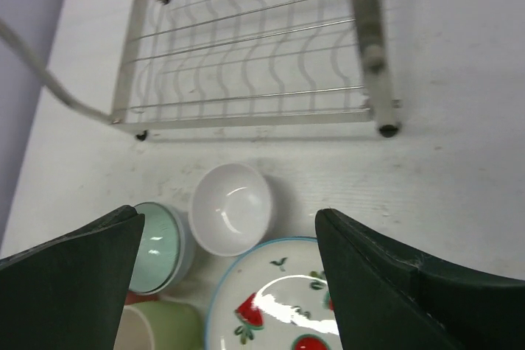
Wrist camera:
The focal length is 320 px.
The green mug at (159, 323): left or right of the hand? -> left
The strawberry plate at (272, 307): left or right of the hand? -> right
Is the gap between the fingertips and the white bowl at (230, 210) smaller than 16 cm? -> no
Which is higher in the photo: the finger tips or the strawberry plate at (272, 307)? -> the finger tips
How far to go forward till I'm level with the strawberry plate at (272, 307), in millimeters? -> 21 mm
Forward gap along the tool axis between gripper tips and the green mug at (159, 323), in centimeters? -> 1.5 cm
